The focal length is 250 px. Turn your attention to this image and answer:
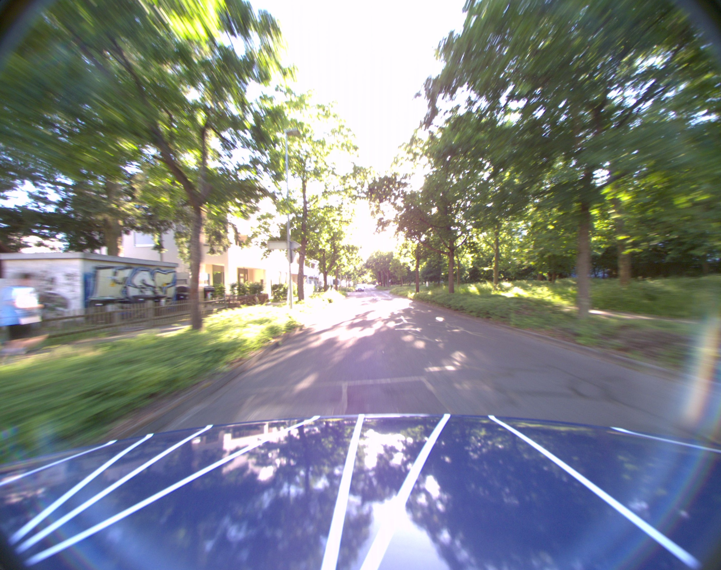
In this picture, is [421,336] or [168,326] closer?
[421,336]

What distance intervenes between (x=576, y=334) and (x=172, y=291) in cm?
1766

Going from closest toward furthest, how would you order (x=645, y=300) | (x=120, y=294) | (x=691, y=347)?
(x=691, y=347)
(x=645, y=300)
(x=120, y=294)

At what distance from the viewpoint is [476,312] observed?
10585 mm

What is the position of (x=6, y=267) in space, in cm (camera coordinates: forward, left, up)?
(1097, 1538, 90)

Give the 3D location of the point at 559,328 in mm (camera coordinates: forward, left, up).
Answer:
(7447, -5812, -1191)

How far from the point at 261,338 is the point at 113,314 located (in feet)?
17.1

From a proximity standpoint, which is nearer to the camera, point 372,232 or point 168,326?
point 168,326

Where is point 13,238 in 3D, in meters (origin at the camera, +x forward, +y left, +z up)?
(14.62, 20.10, 2.86)

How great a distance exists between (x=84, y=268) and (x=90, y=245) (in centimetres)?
1011

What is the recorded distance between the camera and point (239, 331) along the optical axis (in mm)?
6529

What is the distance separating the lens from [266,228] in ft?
61.1

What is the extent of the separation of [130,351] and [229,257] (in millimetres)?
20351

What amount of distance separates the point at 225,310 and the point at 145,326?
5.27m

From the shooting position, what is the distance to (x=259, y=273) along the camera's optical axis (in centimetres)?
3473

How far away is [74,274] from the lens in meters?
9.56

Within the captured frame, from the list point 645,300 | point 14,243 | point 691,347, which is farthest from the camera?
point 14,243

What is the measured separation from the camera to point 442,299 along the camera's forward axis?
15158 millimetres

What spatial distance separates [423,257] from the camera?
30.0m

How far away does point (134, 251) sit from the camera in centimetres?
2290

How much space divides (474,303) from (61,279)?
16.7m

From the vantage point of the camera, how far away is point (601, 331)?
639 cm

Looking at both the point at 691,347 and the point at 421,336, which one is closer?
the point at 691,347
